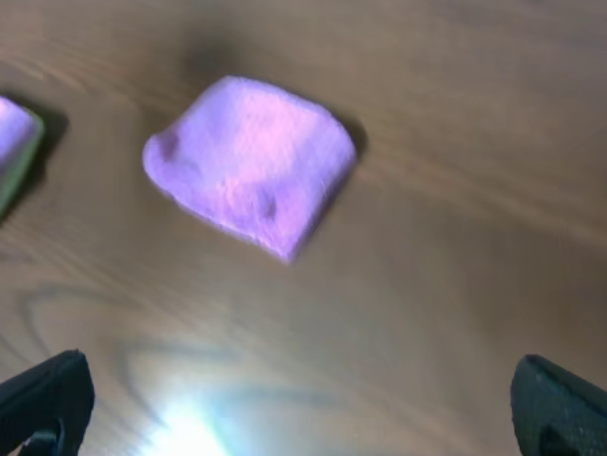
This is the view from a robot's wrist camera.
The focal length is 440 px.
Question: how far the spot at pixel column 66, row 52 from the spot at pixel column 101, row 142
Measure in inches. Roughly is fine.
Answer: 6 inches

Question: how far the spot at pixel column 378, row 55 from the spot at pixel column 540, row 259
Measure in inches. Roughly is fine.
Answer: 9 inches

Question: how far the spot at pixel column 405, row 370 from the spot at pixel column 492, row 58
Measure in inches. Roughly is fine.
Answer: 12 inches

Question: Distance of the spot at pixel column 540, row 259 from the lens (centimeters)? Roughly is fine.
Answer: 34 centimeters

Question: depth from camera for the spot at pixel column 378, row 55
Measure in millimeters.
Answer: 428 millimeters

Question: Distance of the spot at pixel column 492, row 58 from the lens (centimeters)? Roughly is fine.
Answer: 41 centimeters

